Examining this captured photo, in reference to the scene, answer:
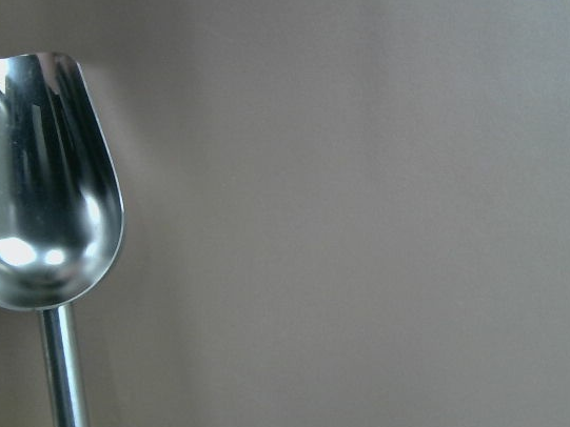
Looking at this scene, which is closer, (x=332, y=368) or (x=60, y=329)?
(x=60, y=329)

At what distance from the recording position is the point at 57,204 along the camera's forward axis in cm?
28.3

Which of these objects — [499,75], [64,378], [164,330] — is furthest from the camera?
[164,330]

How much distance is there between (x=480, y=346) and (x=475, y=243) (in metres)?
0.073

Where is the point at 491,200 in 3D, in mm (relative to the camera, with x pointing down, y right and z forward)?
(-9, 134, 316)

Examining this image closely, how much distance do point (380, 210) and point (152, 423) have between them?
8.31 inches

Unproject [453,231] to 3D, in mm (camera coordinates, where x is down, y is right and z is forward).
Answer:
(12, 110, 318)

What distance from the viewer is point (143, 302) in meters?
0.320

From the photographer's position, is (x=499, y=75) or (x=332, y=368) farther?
(x=332, y=368)

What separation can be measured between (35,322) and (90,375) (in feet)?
0.165

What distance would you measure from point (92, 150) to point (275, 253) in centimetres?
12.8

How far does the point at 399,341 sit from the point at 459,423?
0.251ft

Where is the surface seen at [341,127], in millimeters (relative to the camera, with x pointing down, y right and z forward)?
(-54, 36, 304)

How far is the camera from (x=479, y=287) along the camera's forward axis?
32.6 cm

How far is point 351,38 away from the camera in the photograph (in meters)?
0.295

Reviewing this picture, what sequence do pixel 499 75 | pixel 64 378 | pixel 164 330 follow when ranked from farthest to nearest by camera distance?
pixel 164 330 > pixel 499 75 > pixel 64 378

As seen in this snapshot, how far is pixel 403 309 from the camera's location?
327 millimetres

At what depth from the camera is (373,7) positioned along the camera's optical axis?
0.292 meters

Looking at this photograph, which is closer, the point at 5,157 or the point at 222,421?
the point at 5,157

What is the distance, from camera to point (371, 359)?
1.089 ft

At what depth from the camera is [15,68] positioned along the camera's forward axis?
0.282 meters

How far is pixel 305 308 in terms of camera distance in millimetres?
324
